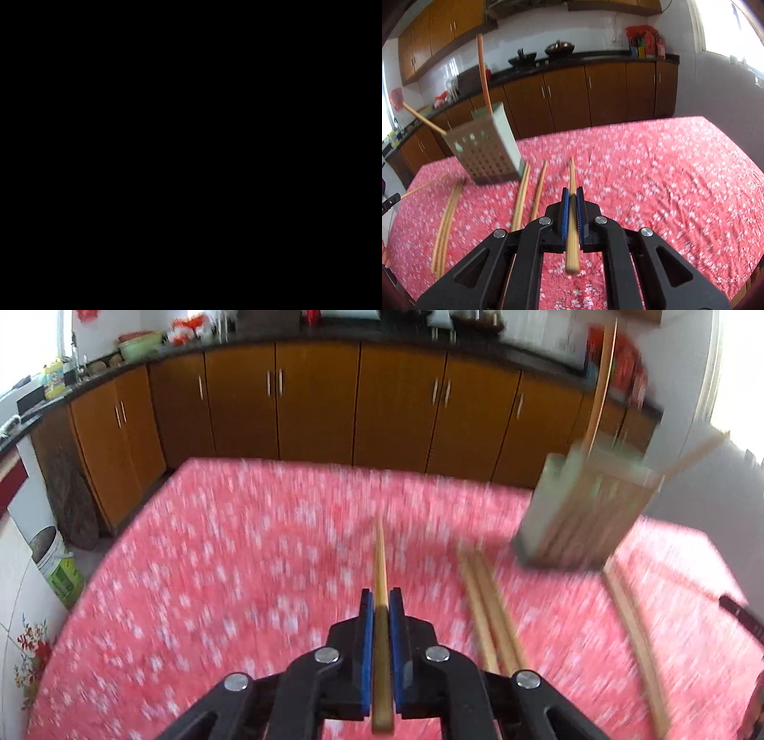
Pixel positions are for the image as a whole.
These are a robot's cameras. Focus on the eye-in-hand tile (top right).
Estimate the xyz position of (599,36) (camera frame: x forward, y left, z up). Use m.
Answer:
(1.386, -0.334, 1.482)

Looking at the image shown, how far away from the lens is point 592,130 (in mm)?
389

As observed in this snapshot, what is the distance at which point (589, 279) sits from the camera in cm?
12.8

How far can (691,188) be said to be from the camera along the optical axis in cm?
19.7

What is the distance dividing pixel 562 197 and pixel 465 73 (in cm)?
212.1

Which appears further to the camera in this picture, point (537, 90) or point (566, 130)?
point (566, 130)

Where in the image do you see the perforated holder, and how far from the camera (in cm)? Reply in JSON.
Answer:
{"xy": [486, 152], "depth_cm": 23.2}

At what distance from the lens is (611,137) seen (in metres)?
0.354

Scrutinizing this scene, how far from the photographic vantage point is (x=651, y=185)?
0.225m

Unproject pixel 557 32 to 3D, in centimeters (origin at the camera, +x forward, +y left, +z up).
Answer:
(129.6, 18.2, 147.1)

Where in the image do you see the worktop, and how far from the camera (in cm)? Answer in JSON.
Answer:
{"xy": [680, 166], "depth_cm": 24.2}

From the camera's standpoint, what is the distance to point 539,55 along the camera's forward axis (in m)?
1.448

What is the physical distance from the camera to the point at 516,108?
4.191ft

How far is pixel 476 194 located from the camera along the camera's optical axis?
26.2 cm

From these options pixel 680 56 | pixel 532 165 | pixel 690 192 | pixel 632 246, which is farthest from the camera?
pixel 680 56

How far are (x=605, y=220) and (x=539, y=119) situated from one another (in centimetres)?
141.0

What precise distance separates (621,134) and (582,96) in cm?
107.7

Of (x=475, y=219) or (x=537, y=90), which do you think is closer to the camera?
(x=475, y=219)

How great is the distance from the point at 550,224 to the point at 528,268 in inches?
1.27
